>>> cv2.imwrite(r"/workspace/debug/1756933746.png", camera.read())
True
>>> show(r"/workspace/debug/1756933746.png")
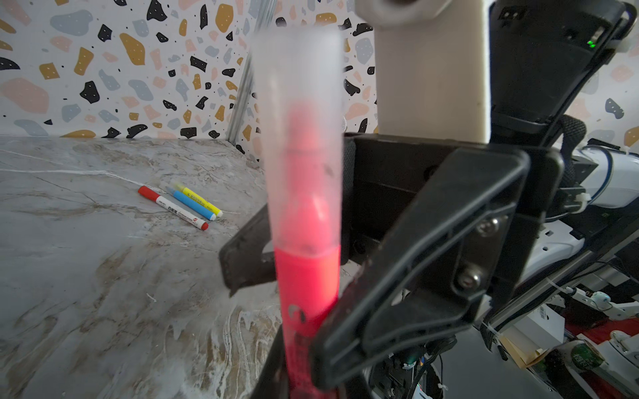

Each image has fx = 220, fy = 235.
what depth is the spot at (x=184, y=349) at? 282 millimeters
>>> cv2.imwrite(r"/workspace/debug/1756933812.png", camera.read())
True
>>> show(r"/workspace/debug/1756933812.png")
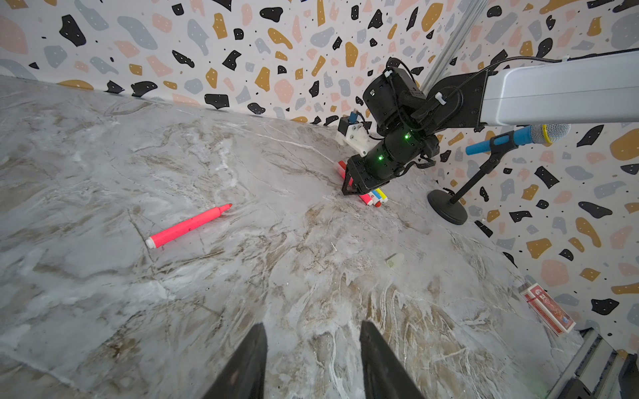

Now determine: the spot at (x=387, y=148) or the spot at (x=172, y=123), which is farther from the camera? The spot at (x=172, y=123)
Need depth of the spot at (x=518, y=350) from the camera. 388 millimeters
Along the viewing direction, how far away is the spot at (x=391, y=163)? 378 millimeters
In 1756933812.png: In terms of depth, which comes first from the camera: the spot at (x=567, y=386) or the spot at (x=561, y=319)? The spot at (x=567, y=386)
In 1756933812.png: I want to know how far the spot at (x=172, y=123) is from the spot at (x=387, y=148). 419 millimeters
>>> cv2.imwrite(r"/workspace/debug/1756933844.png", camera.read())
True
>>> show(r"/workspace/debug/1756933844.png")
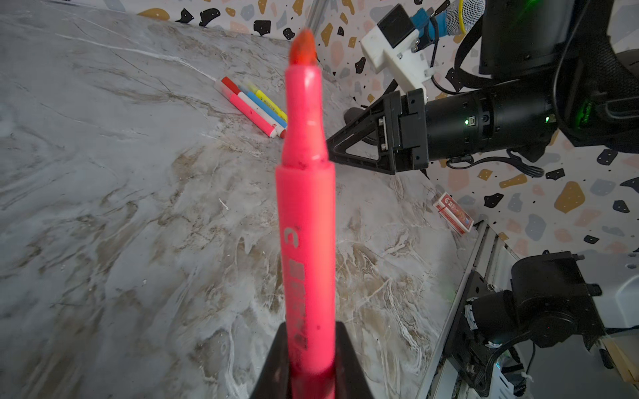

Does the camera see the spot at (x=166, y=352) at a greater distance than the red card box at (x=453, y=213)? No
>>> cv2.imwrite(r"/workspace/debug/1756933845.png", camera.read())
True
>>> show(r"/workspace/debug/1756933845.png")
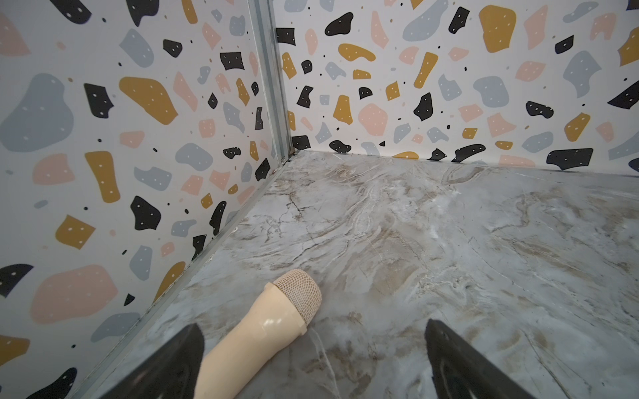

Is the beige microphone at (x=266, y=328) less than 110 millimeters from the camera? No
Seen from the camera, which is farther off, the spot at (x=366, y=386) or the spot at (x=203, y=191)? The spot at (x=203, y=191)
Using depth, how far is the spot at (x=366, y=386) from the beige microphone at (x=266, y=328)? 86 millimeters
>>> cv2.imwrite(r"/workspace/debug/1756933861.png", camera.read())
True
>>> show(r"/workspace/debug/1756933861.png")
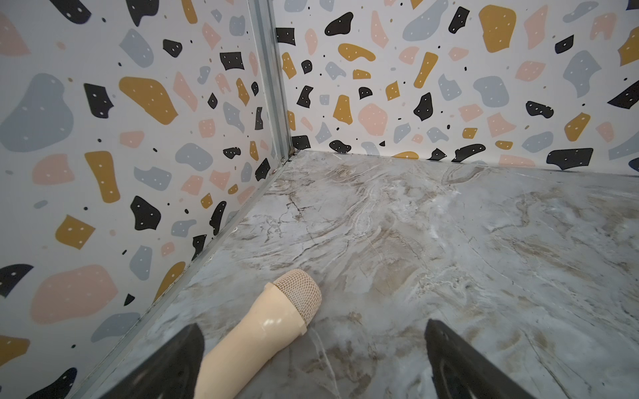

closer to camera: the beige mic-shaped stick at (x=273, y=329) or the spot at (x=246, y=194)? The beige mic-shaped stick at (x=273, y=329)
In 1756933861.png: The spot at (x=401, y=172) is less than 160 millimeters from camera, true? No
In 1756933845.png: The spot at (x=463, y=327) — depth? 193 millimeters
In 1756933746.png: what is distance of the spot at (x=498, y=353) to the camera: 603 millimeters
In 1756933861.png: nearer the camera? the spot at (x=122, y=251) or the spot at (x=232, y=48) The spot at (x=122, y=251)
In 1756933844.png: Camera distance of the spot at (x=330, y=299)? 60 millimeters
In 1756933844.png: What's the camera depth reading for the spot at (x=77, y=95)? 271 millimeters
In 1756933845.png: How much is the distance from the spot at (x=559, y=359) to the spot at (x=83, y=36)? 469 millimeters
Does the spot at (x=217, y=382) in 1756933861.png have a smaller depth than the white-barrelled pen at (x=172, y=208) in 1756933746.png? Yes
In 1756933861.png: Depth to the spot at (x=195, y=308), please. 226 millimeters
